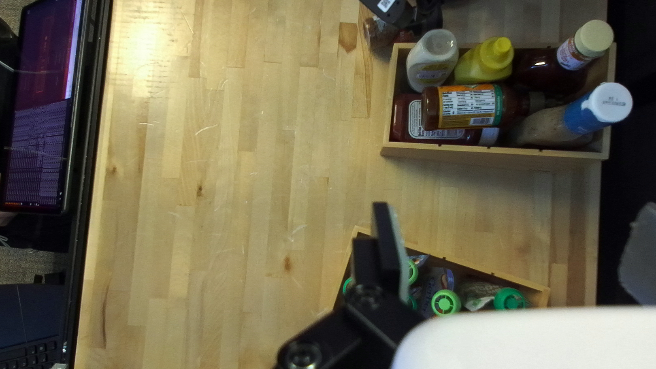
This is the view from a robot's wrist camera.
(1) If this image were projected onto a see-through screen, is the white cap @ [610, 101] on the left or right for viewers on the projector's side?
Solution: right
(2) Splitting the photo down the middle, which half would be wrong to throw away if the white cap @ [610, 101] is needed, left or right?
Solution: right
